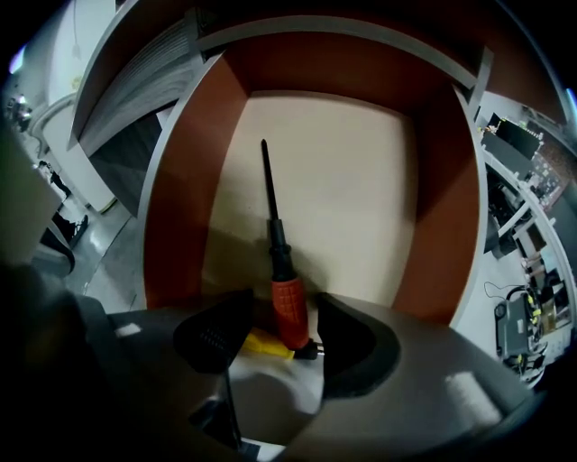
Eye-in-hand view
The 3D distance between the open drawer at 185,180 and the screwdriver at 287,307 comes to 4 in.
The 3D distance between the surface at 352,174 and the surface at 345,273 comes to 3 in.
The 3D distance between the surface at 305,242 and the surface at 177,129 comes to 5 in.
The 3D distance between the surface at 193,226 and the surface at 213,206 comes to 1 in.
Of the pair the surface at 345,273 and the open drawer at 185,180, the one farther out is the surface at 345,273.
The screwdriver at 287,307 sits 3 in from the camera.
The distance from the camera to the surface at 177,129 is 2 in.
